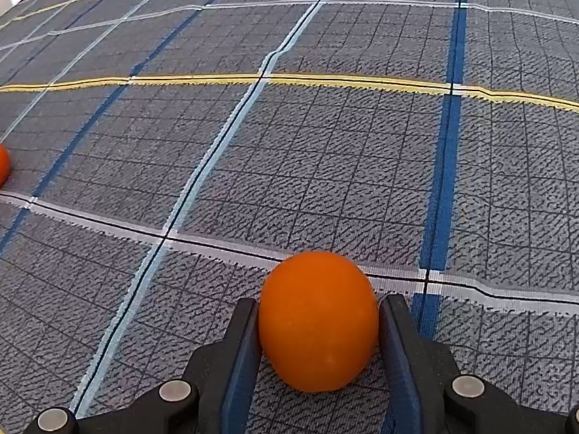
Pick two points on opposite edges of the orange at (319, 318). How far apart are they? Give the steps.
True span ~ 4.0 cm
Edges: (319, 251), (319, 392)
Apparent span = 392 - 251 = 141 px
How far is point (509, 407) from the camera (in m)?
0.068
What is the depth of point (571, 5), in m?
0.258
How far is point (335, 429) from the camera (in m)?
0.111
